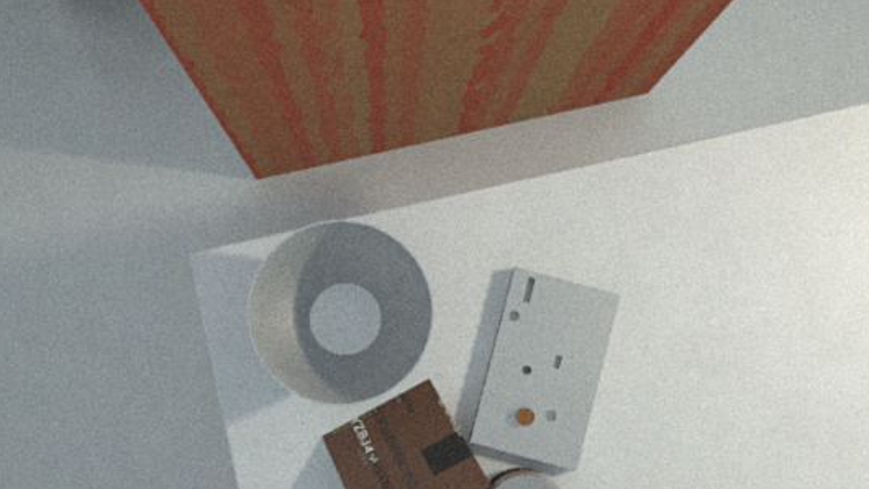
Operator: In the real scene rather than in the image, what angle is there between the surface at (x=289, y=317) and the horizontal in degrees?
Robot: 56°
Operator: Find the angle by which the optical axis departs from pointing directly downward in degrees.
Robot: 10°
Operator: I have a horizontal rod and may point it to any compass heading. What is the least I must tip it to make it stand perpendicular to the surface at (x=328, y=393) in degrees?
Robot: 21°
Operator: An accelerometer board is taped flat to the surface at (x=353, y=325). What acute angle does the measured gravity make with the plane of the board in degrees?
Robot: 90°
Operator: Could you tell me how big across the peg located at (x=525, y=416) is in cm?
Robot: 1.8 cm
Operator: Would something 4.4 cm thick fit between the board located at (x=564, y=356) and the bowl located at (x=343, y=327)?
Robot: Yes
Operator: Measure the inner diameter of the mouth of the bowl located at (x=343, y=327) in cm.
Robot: 16.9 cm
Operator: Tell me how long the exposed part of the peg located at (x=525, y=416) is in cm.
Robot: 0.6 cm
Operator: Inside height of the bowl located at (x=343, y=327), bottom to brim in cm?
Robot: 9.1 cm
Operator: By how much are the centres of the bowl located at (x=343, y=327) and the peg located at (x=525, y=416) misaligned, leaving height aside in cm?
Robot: 20.7 cm
